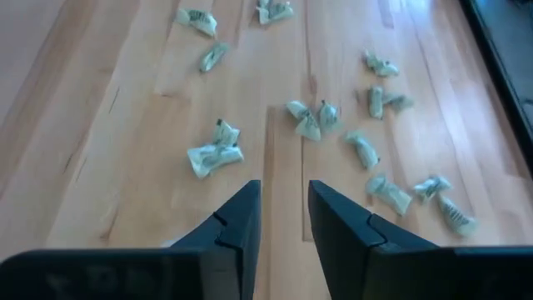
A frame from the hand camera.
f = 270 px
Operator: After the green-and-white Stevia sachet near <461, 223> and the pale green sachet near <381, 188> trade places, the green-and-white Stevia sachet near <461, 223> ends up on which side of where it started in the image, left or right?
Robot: left
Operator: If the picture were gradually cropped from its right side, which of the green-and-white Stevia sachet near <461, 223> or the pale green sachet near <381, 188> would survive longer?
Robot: the pale green sachet
